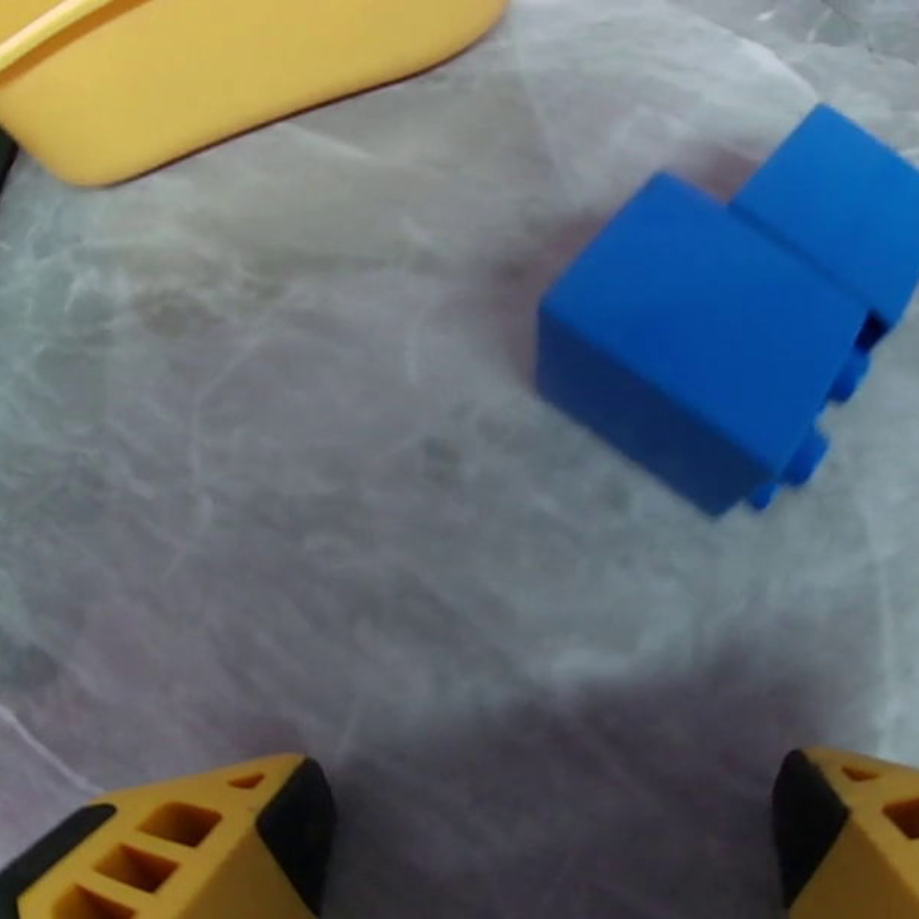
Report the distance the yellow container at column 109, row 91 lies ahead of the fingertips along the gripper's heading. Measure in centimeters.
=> 5.5 centimeters
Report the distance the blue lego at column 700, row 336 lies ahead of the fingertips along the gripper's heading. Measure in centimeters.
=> 2.1 centimeters
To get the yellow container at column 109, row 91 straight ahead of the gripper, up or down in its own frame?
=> up
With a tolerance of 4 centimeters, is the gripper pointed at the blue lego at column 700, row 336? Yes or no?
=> no
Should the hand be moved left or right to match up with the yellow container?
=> left
